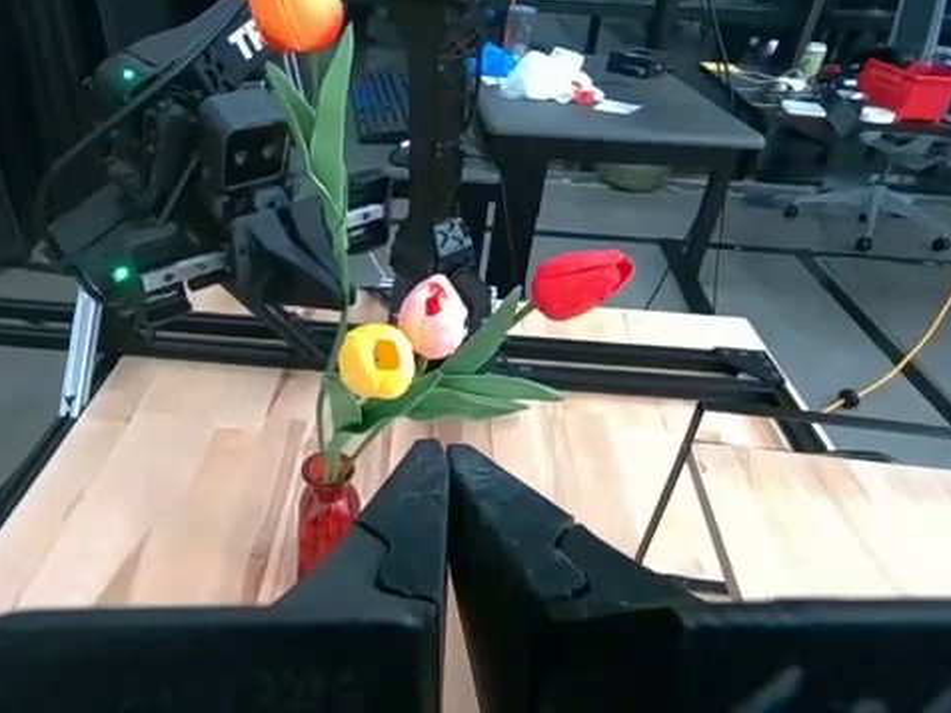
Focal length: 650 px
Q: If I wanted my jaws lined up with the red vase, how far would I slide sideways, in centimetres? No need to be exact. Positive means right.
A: -6
